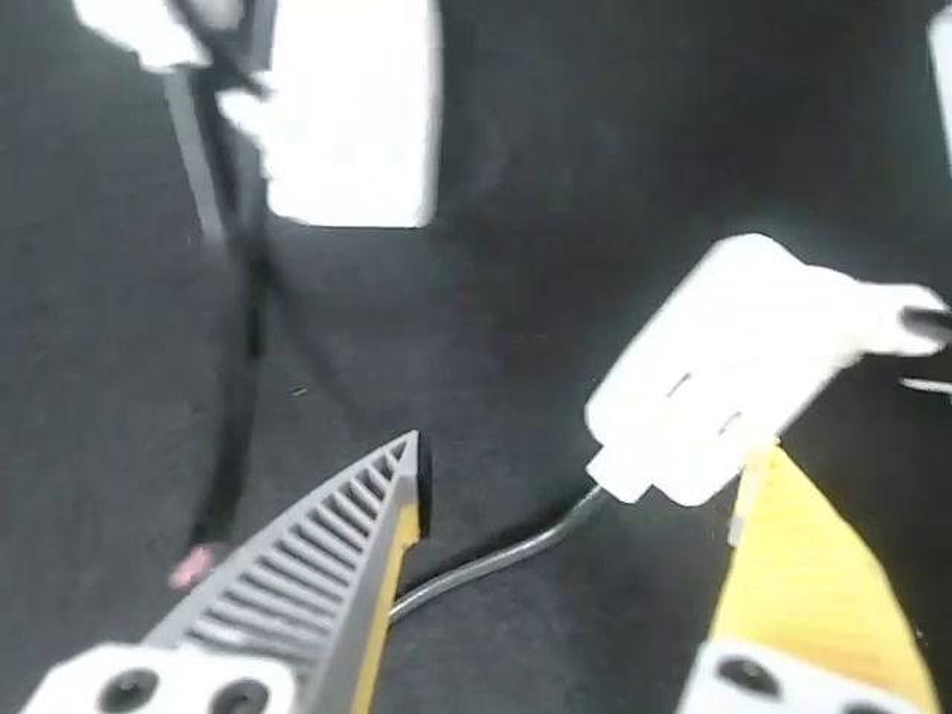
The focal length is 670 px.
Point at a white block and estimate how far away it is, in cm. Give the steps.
Location: (728, 391)
Edges: (690, 274), (789, 425)
Span in the image = sqrt((789 - 690)^2 + (425 - 274)^2) = 181 px
Physical span: about 3.4 cm
Depth = focal length * physical span / span in the image = 670 * 3.4 / 181 = 12.6 cm
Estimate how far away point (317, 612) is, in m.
0.09
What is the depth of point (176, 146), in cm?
16.0
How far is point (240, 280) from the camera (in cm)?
16.0
